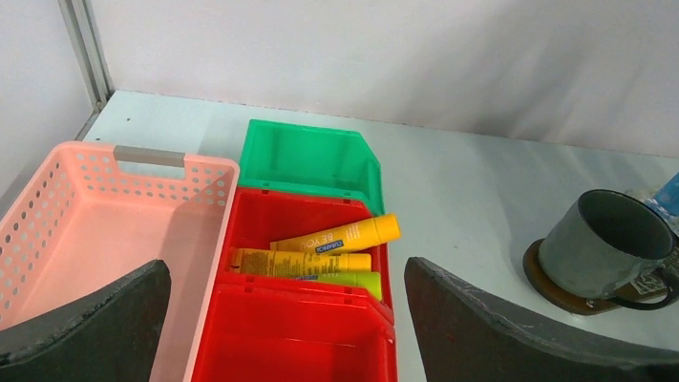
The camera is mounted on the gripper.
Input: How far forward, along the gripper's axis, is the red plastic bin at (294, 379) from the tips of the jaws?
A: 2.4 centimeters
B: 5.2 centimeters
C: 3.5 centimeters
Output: B
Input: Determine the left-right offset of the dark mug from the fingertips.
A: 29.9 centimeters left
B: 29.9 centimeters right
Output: B
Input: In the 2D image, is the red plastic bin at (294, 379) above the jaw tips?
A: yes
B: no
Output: B
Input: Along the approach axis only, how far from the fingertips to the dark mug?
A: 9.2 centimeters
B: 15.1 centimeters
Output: B
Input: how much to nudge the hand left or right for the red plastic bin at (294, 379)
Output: 0.6 centimeters right
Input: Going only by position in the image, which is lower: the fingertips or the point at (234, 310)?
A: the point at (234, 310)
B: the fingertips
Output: A
